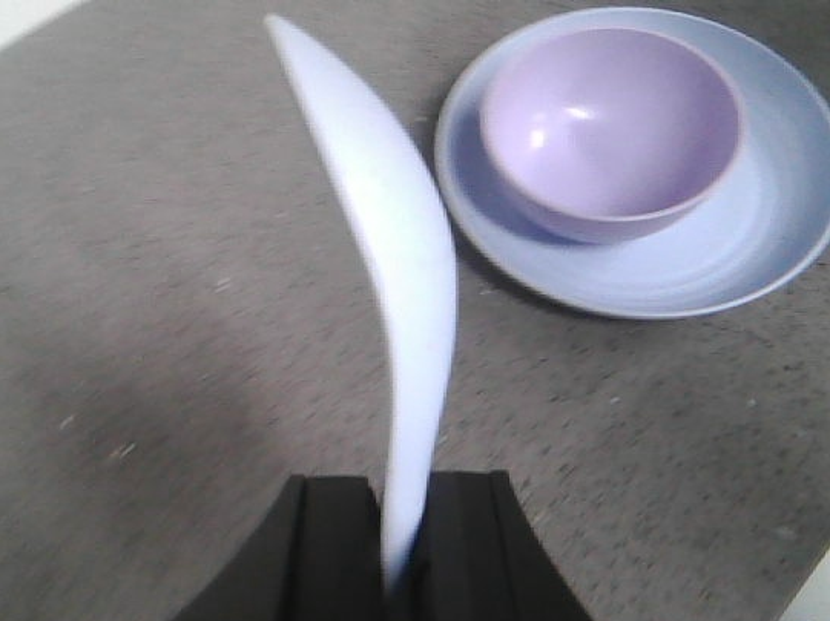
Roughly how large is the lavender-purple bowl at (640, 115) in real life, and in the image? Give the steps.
True size ≈ 13.5 cm
Opposite edges: (505, 183), (725, 73)
Size in pixels = √((725 − 505)² + (183 − 73)²) = 246 px
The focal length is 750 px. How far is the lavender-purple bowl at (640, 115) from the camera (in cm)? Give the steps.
Depth = focal length × true size / size in pixels = 750 × 13.5 / 246 = 41.2 cm
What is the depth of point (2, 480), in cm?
38.8
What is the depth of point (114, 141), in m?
0.492
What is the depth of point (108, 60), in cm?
52.9
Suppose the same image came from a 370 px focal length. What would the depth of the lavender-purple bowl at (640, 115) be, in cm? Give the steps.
Depth = focal length × true size / size in pixels = 370 × 13.5 / 246 = 20.3 cm
